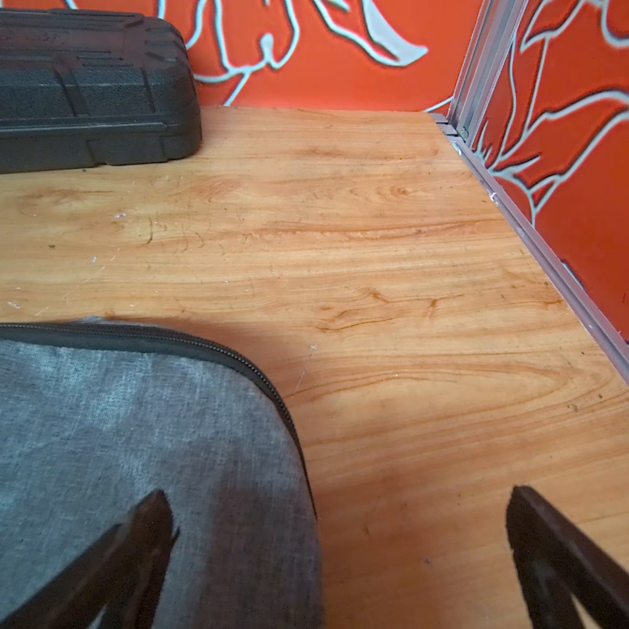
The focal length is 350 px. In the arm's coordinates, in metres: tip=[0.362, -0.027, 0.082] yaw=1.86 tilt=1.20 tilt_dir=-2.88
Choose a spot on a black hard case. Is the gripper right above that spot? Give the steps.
Black hard case: at (12, 87)
Going straight down, the gripper lands at: (324, 555)
Gap right in the image ≈ -0.214 m
Gap up in the image ≈ 0.228 m
Image right, in the arm's axes = (cos(yaw), sin(yaw)) = (cos(1.86), sin(1.86)) = (-0.285, 0.958)
Image up, in the arm's axes = (-sin(yaw), cos(yaw)) = (-0.958, -0.285)
Move = gap right × image right + gap up × image up = -0.214 × (-0.285, 0.958) + 0.228 × (-0.958, -0.285) = (-0.157, -0.270) m
New position = tip + move = (0.362, -0.027) + (-0.157, -0.270) = (0.205, -0.297) m
Length of the move = √((-0.157)² + (-0.270)²) = 0.312 m
Lined up (within 0.02 m)? 0.312 ≥ 0.02, so no
